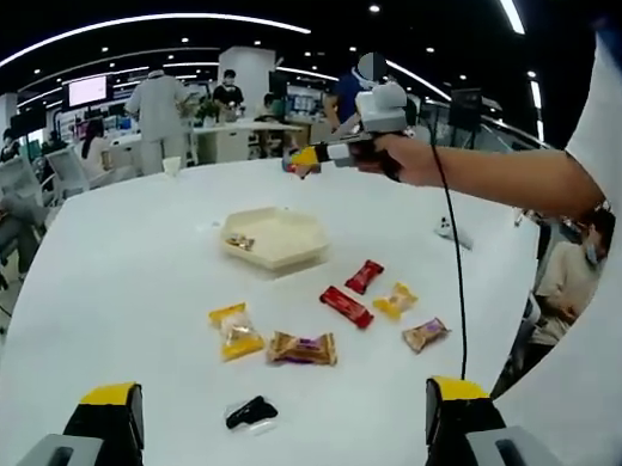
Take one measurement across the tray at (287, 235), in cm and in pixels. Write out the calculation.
Physical size ≈ 20.7 cm
Opposite edges: (221, 238), (327, 238)
Apparent size = 327 - 221 = 106 px
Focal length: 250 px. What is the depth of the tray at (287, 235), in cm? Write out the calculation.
Depth = focal length × physical size / apparent size = 250 × 20.7 / 106 = 48.8 cm
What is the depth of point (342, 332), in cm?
33.1
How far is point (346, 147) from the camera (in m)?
0.318
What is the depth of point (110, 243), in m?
0.480
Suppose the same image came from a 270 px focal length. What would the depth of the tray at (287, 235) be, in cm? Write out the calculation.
Depth = focal length × physical size / apparent size = 270 × 20.7 / 106 = 52.7 cm
